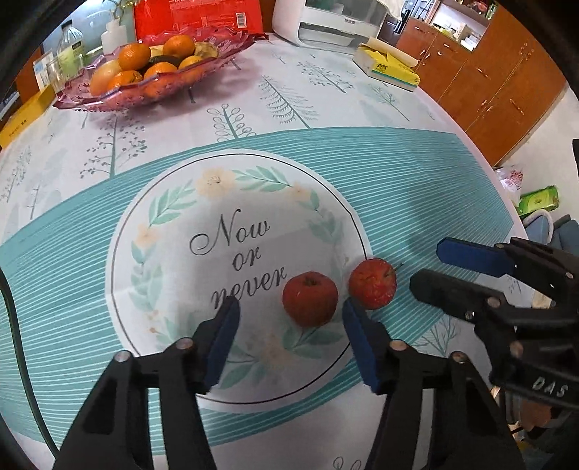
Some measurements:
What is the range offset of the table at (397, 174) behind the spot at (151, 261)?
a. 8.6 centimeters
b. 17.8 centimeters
a
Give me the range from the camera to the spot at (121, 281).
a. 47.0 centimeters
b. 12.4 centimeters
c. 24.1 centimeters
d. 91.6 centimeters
b
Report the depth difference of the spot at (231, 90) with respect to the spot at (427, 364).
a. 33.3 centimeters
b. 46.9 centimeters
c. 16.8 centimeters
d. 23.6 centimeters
c
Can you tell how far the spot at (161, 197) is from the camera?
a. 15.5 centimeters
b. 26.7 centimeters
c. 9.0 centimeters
a
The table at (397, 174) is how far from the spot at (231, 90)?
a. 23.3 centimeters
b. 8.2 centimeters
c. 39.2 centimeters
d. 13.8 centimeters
a
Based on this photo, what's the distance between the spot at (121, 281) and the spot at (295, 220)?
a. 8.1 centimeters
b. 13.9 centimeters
b
